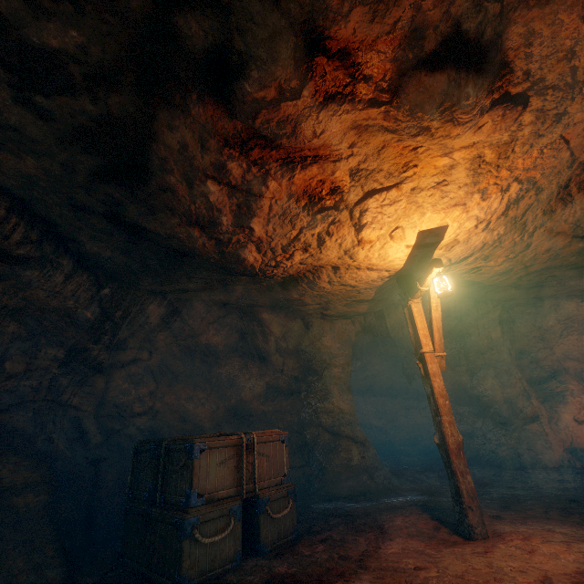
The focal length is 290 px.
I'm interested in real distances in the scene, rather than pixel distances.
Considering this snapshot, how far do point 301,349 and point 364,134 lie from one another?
7.39 metres

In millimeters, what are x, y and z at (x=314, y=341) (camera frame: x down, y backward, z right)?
(1627, -9555, 732)

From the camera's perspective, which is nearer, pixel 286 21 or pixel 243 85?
pixel 286 21

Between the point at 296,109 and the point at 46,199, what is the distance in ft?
13.4

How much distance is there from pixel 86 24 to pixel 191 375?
26.2 ft

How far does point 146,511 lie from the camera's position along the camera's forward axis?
457cm

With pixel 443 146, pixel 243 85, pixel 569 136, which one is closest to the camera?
pixel 243 85

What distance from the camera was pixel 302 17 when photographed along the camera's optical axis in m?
2.43

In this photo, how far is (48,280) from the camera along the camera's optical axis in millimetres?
5449

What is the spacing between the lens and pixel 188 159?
3.75 metres

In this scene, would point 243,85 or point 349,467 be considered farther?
point 349,467

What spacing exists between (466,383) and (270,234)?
10.3 m

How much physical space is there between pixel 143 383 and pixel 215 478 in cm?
437

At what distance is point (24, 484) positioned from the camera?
4.74 metres

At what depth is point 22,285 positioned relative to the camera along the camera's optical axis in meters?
5.23

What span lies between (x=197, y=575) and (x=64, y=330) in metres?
5.32

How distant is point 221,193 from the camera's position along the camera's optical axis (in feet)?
13.6

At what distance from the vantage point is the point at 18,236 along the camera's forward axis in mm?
4500

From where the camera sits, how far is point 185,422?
7953 millimetres

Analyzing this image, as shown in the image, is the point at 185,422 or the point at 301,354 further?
the point at 301,354

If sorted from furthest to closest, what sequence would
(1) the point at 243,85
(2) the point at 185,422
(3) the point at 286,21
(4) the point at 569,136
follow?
(2) the point at 185,422
(4) the point at 569,136
(1) the point at 243,85
(3) the point at 286,21

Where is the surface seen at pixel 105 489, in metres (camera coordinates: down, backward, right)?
(4.28, -6.32, -4.04)

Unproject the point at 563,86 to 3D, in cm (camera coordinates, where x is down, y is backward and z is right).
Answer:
(-244, -346, 322)
